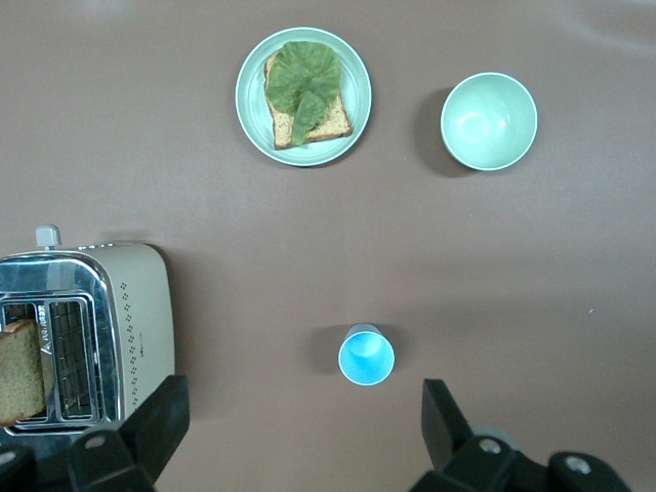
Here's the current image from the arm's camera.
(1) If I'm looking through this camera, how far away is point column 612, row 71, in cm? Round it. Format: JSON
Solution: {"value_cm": 60}
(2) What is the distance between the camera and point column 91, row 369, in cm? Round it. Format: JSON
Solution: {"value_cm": 46}
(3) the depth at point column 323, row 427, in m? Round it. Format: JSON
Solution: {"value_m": 0.65}
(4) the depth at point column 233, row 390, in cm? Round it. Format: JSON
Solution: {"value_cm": 64}
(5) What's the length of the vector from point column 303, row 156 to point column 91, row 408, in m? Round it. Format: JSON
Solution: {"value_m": 0.43}
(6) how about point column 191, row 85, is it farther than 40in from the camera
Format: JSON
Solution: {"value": false}
